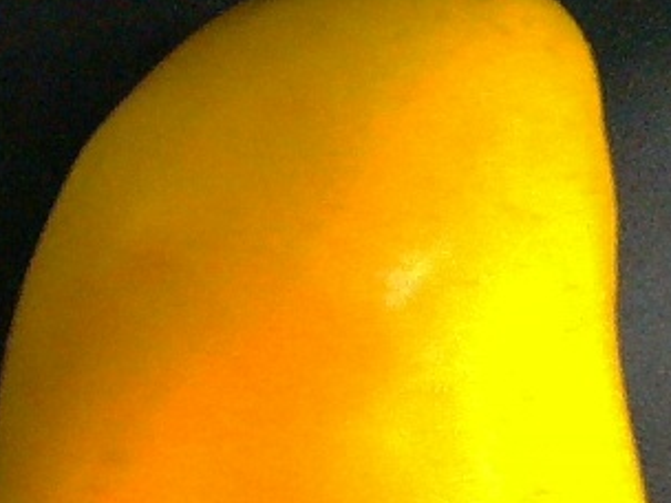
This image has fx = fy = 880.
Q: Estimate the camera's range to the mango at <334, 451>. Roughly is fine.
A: 6 centimeters
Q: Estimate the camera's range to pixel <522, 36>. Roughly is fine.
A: 8 centimeters
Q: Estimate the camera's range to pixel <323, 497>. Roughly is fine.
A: 6 centimeters
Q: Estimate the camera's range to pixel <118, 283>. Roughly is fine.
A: 7 centimeters
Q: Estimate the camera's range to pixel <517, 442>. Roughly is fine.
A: 7 centimeters
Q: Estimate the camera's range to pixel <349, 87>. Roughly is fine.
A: 7 centimeters
